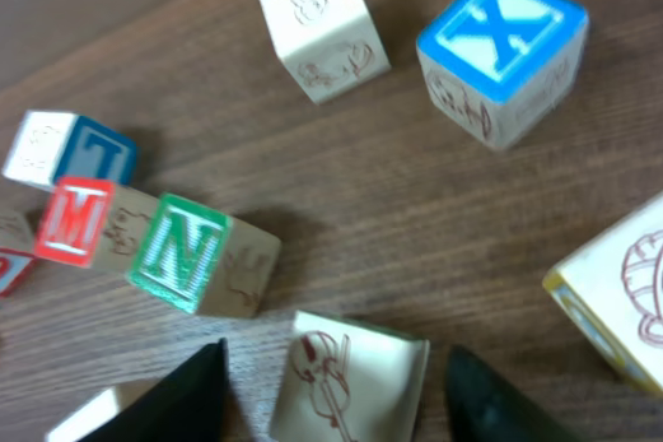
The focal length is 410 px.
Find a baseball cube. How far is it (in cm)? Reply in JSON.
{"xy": [330, 51], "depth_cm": 13.3}
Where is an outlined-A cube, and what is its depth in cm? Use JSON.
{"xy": [64, 147], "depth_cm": 15.5}
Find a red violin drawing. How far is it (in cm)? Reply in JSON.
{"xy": [318, 357], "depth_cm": 9.9}
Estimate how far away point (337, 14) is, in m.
0.125
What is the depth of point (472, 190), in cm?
13.0
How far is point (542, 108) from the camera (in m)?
0.121
